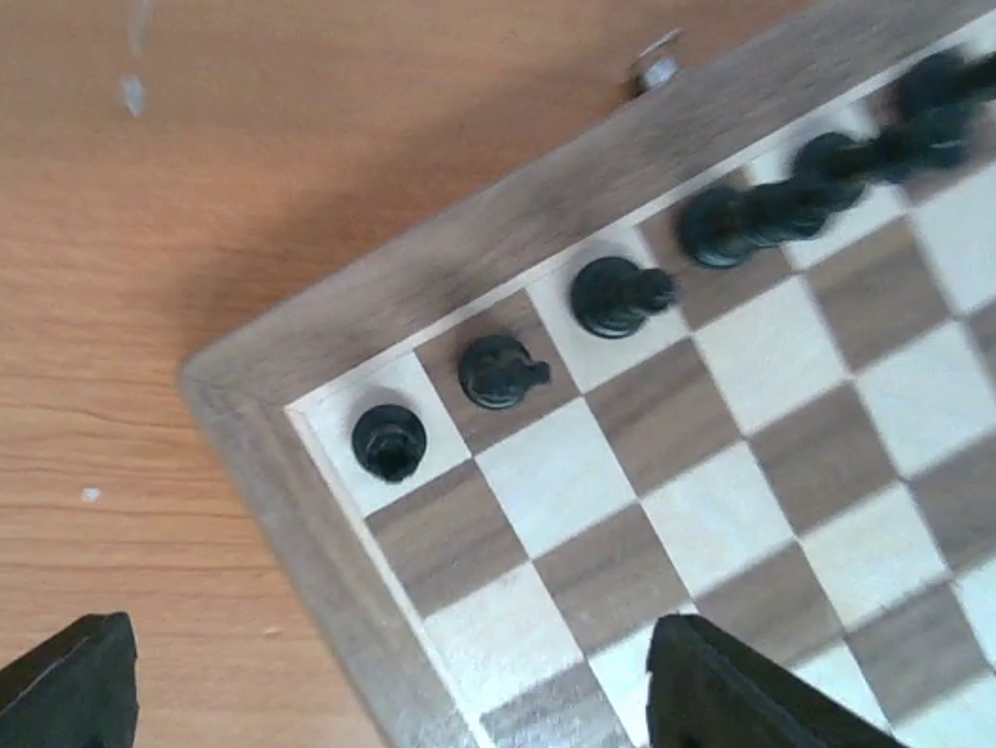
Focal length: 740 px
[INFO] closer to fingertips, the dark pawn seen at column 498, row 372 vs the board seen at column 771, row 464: the dark pawn
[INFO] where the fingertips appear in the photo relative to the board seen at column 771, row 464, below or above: below
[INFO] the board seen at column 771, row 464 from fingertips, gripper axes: right 3.7 inches, down 0.9 inches, forward 3.5 inches
